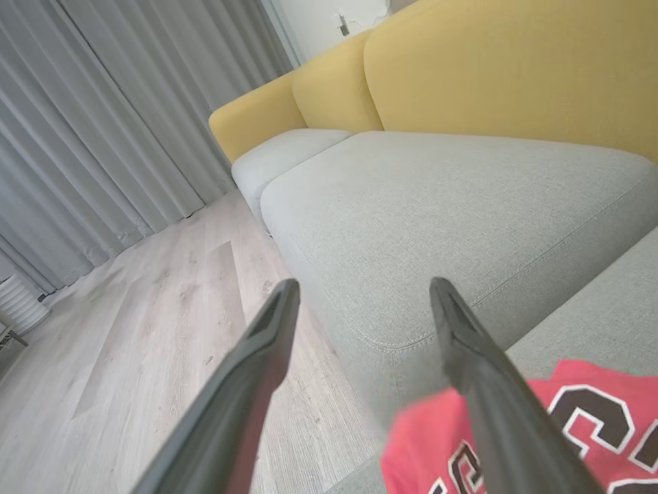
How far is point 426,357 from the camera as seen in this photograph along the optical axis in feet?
1.24

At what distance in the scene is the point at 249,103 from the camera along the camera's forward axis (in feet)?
7.64

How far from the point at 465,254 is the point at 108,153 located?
3278mm

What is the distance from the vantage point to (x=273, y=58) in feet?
10.13

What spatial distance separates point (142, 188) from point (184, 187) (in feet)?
1.06

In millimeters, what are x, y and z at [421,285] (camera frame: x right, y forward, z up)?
(123, 432, -50)

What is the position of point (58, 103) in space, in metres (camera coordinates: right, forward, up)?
(-2.059, 2.730, 1.096)

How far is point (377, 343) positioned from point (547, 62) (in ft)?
2.00

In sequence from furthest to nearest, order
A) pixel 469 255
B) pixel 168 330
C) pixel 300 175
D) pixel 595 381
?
pixel 168 330 → pixel 300 175 → pixel 469 255 → pixel 595 381

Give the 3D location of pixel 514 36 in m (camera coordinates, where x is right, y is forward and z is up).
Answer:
(0.366, 0.635, 0.419)

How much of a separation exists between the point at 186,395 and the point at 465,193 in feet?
3.25

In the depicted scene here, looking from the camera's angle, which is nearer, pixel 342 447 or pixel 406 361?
pixel 406 361

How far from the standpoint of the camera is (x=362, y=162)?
92.5cm

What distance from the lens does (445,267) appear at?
0.44 metres

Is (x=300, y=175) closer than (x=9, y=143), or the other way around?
(x=300, y=175)

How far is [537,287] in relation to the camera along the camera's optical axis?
1.265 ft

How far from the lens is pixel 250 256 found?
68.58 inches

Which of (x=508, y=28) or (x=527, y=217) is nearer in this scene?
(x=527, y=217)

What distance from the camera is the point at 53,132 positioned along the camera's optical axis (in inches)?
109.87

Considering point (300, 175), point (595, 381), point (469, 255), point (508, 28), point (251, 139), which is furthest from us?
point (251, 139)

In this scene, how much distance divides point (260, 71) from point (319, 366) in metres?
2.93

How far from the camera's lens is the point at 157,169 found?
9.988 feet

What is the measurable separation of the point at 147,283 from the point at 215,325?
1054 mm
